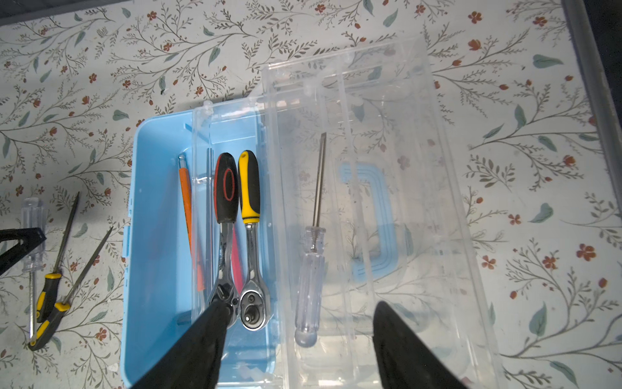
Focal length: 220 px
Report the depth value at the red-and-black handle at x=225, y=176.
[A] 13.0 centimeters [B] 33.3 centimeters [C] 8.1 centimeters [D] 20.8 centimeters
[D]
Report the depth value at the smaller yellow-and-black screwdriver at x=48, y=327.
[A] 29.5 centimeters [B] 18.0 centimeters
[A]
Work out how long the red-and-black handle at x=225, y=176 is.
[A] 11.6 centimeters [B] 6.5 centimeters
[B]
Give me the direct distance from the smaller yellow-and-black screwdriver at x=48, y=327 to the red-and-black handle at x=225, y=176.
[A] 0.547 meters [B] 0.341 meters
[B]
